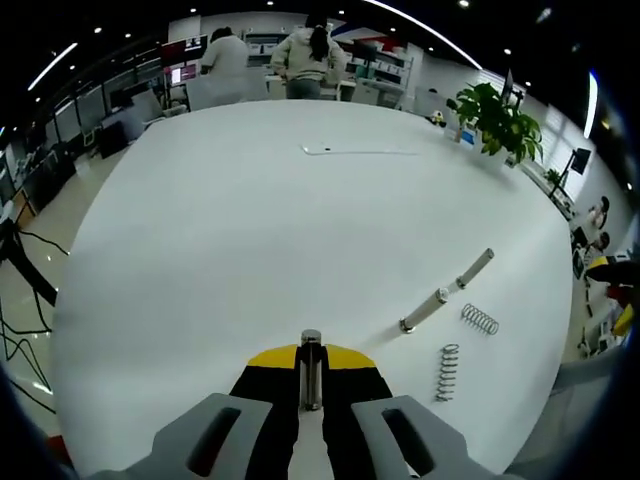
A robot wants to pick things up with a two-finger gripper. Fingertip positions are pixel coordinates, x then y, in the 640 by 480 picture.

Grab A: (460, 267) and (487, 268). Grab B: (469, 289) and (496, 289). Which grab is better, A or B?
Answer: A

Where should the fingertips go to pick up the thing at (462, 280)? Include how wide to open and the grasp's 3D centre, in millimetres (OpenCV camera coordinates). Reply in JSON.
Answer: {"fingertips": [[472, 258], [478, 281]], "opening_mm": 32, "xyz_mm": [177, 22, 183]}

